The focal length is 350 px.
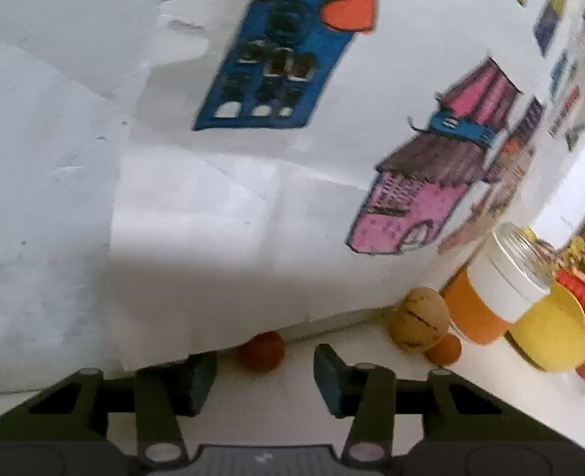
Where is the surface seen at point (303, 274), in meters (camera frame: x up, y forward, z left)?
(-0.015, 0.147, -0.005)

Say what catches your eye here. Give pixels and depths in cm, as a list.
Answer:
- cracked fruit (418,326): 23.3 cm
- red fruit (261,351): 16.8 cm

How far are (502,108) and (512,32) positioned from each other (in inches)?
1.60

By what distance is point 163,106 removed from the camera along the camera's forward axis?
0.257ft

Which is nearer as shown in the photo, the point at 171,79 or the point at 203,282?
the point at 171,79

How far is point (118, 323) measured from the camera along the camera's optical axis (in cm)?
9.4

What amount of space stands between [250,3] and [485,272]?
303 millimetres

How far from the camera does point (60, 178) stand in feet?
0.24

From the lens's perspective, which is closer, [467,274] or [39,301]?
[39,301]

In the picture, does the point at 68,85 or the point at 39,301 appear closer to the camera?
the point at 68,85

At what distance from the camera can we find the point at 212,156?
95mm

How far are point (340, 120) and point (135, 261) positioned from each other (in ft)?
0.26

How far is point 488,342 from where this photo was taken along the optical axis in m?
0.31

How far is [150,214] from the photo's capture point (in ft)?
0.31

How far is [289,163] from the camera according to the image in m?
0.11

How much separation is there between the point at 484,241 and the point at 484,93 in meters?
0.22

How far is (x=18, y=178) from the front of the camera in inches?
2.58

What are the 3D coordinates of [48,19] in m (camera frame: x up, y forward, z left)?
(0.048, 0.048, 0.049)
